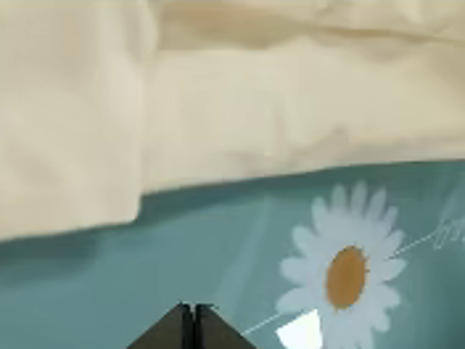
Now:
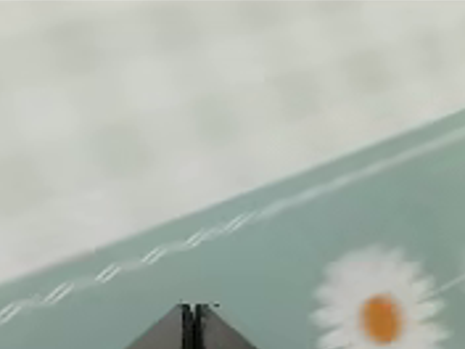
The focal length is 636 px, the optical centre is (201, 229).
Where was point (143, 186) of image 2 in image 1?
[117, 38]
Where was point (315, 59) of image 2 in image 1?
out of view
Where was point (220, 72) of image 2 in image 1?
out of view
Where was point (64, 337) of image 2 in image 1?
out of view
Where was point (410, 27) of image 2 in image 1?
out of view
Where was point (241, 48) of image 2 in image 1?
out of view
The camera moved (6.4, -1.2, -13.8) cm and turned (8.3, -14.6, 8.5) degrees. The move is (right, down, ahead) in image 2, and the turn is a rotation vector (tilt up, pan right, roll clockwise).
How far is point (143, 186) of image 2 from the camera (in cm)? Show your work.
Match in image 1: (117, 38)
Lens distortion: small
Corrected for the turn = (117, 38) rotated by (-8.3, 14.6, -8.5) degrees = (260, 138)
Disparity in x = 260 - 143 = 117 px
Pixels from centre = 260 - 201 = 59 px
Depth = (focal length * move right - pixels from centre * move ahead) / disparity = (636 * 6.4 - 59 * (-13.8)) / 117 = (4070.4 - (-814.2)) / 117 = 4884.6 / 117 = 41.7 cm
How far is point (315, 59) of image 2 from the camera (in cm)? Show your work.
Match in image 1: out of view, so can't triangulate
Depth by eye ~ 49.0 cm
